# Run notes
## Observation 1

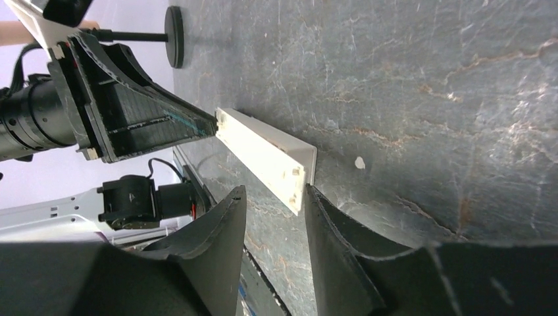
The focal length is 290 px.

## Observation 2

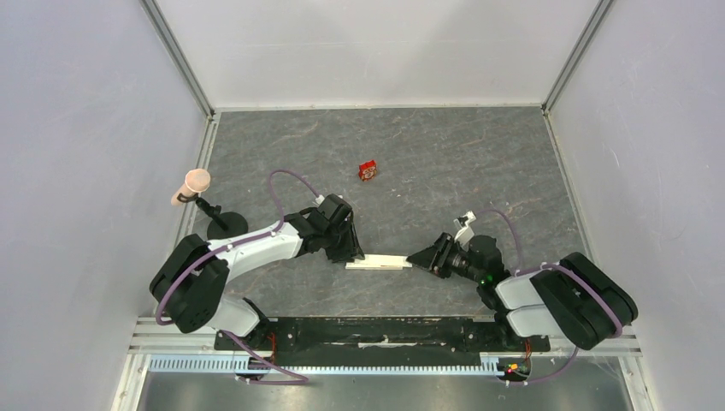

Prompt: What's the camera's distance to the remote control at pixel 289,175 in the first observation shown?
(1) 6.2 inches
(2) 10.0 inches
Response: (1)

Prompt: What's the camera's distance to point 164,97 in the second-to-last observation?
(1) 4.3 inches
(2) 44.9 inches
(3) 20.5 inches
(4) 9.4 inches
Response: (4)

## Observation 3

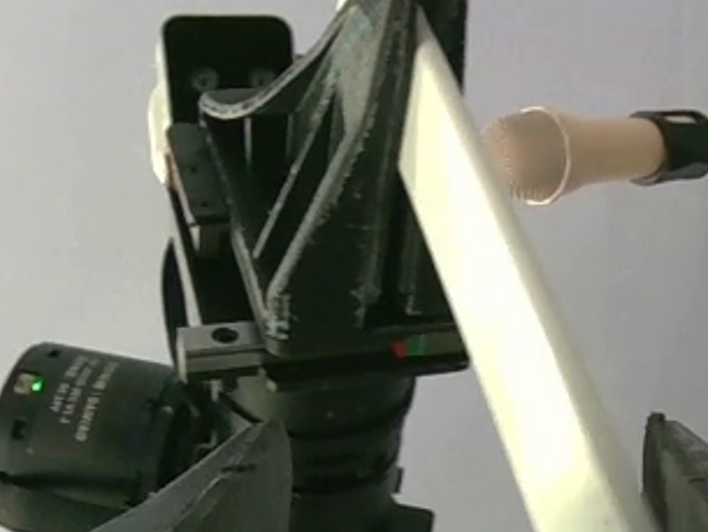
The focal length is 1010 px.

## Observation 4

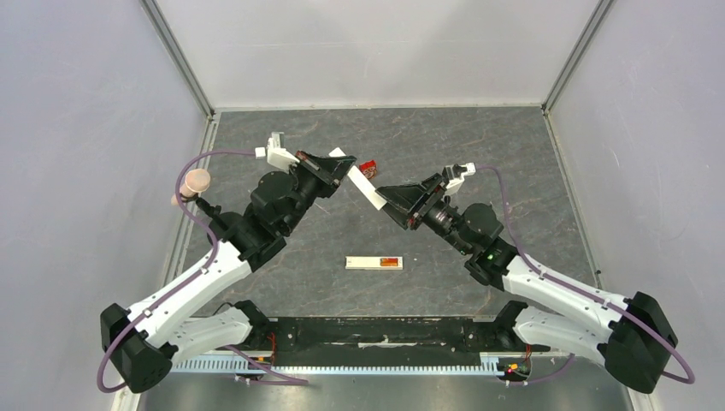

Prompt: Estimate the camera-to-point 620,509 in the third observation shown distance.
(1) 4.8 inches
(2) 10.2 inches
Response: (1)

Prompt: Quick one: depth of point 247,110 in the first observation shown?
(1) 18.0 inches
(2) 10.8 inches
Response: (2)

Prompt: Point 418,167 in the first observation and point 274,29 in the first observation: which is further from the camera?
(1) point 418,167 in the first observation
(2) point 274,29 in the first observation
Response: (2)

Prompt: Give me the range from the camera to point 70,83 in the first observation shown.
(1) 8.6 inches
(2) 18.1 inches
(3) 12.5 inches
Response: (1)

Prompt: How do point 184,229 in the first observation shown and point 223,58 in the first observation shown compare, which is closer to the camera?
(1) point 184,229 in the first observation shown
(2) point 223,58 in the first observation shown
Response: (1)

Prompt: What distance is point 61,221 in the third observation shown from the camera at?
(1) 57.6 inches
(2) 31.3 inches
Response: (2)

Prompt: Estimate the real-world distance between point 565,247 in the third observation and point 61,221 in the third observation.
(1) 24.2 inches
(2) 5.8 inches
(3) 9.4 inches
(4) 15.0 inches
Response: (4)

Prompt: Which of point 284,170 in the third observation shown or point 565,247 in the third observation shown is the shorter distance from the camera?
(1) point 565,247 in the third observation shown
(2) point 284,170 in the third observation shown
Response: (2)

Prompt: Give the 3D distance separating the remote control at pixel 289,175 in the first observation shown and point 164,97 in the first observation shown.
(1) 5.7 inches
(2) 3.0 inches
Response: (1)

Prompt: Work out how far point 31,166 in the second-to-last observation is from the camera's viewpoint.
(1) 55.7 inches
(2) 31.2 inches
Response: (2)

